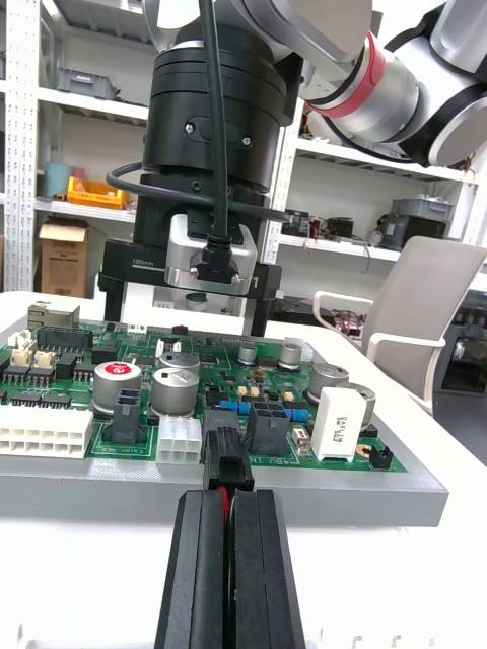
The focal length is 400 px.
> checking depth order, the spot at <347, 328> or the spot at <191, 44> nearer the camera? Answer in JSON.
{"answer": "spot at <191, 44>"}
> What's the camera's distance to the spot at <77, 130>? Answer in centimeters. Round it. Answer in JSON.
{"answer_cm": 241}
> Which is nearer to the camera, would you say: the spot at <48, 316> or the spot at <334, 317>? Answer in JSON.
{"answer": "spot at <48, 316>"}
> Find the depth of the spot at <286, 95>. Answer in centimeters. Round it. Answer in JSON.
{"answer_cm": 26}
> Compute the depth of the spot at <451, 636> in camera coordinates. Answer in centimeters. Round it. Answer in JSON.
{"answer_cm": 25}
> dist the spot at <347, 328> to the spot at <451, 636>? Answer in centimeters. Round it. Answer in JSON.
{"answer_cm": 235}
